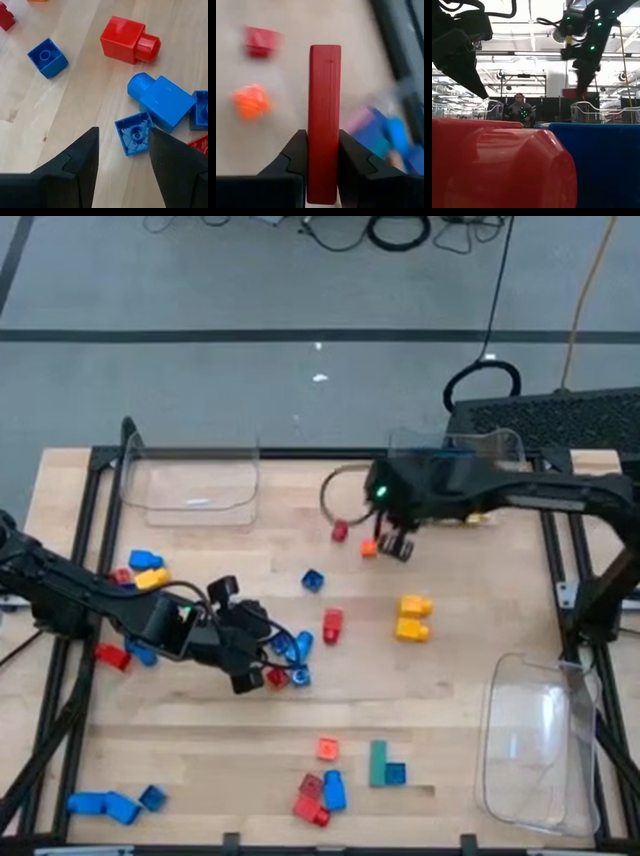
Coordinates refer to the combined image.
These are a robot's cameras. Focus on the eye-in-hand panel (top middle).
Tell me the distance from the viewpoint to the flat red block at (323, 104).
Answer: 3.3 in
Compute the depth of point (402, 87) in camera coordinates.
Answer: 11.1 in
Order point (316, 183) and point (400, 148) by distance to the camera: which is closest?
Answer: point (316, 183)
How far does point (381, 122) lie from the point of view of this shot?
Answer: 10.0 in
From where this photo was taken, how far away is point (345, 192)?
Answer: 3.1 in
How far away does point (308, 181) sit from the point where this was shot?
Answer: 3.2 in
